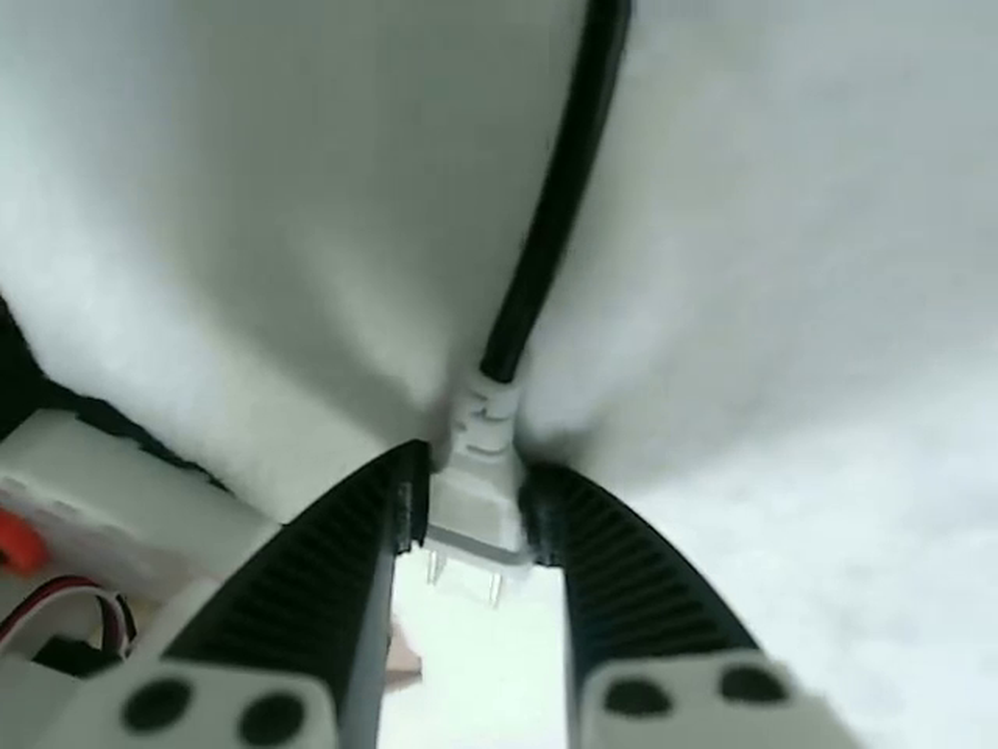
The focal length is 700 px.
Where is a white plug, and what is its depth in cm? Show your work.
Location: (476, 523)
Endpoints: (430, 492), (520, 485)
Size in pixels = √((520 − 430)² + (492 − 485)²) = 90 px
Physical size ≈ 1.6 cm
Depth = focal length × physical size / size in pixels = 700 × 1.6 / 90 = 12.4 cm
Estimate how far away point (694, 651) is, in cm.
8.3
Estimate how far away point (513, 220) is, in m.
0.088
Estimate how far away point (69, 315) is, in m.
0.123
